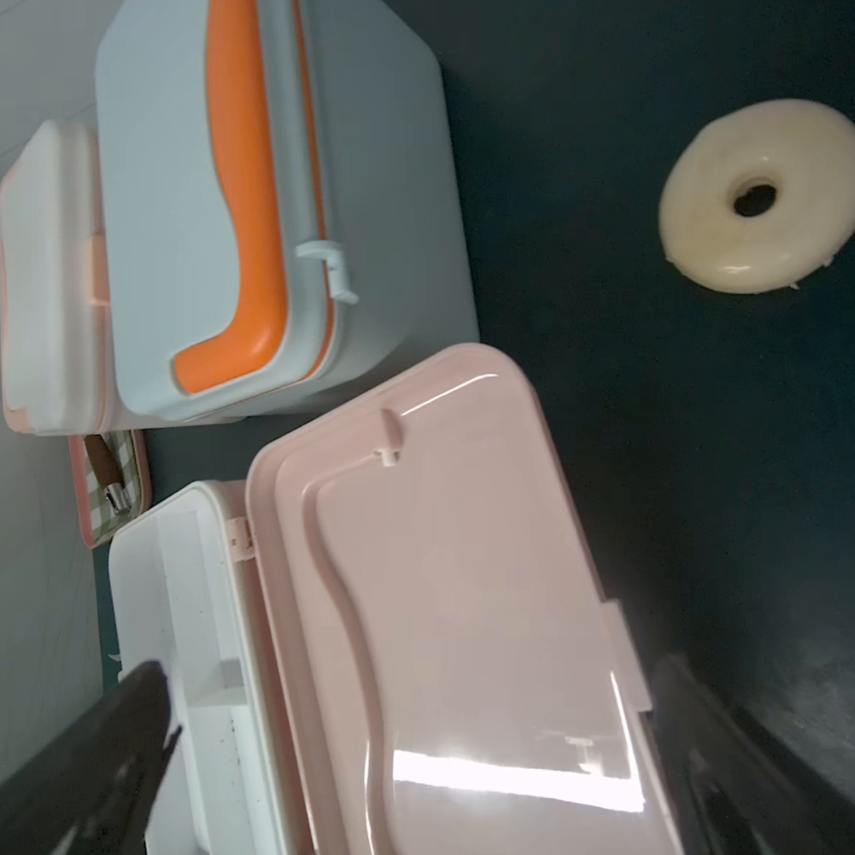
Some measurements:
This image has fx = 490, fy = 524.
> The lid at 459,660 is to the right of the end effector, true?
yes
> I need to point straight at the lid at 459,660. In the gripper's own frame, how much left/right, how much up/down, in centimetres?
right: 2.4cm / down: 9.2cm
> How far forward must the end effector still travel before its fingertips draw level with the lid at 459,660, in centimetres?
8.1cm
